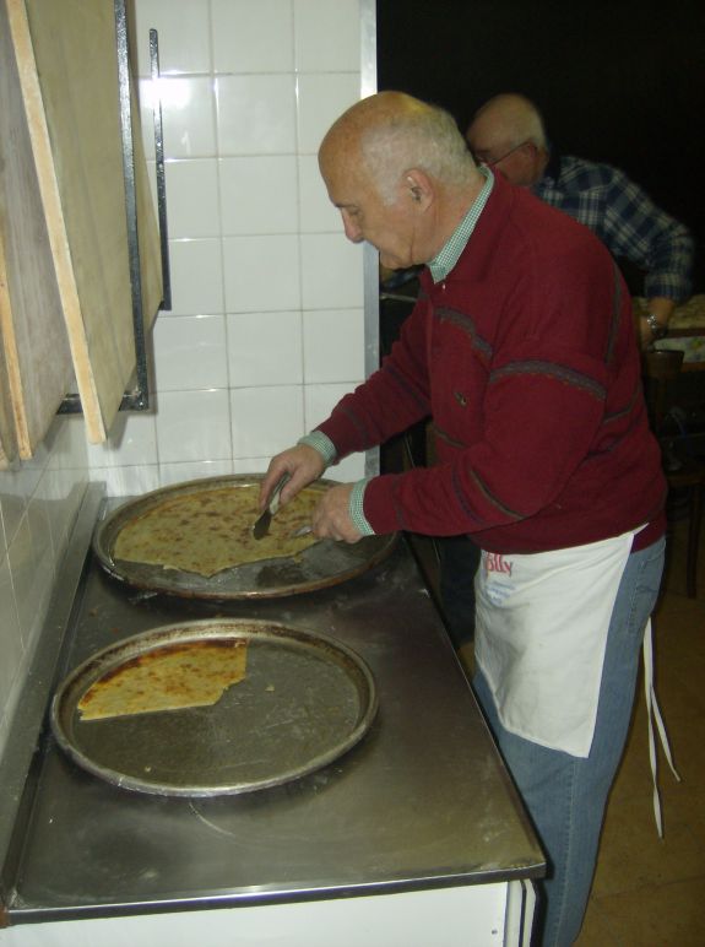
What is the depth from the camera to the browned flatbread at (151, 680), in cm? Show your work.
Edges: (82, 695), (246, 670)
Actual size across the line of sight ≈ 23.7 cm
Apparent size = √((246 − 82)² + (695 − 670)²) = 166 px
Focal length ≈ 870 px
Depth = focal length × actual size ÷ apparent size = 870 × 23.7 ÷ 166 = 124.2 cm
